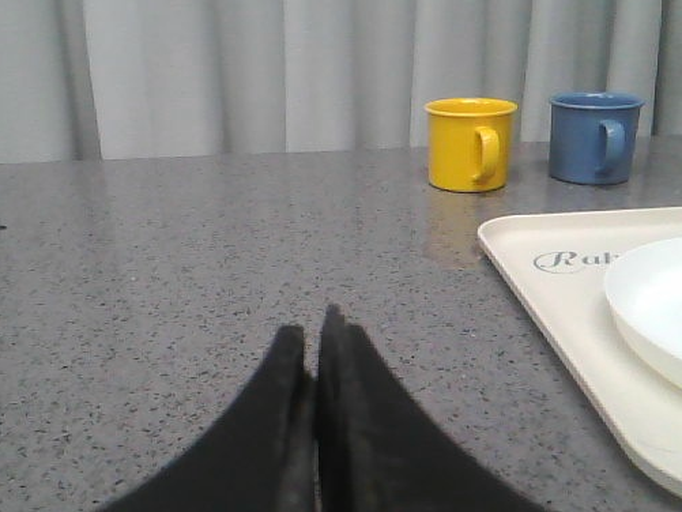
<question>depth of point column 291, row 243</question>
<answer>46.2 cm</answer>
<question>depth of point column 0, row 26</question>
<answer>64.4 cm</answer>
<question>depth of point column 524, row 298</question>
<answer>34.6 cm</answer>
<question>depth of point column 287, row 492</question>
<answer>7.1 cm</answer>
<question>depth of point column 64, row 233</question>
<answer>49.5 cm</answer>
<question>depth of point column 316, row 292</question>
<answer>38.7 cm</answer>
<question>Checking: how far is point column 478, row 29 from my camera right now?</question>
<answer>68.5 cm</answer>
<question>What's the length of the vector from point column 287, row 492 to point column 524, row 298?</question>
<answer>29.3 cm</answer>
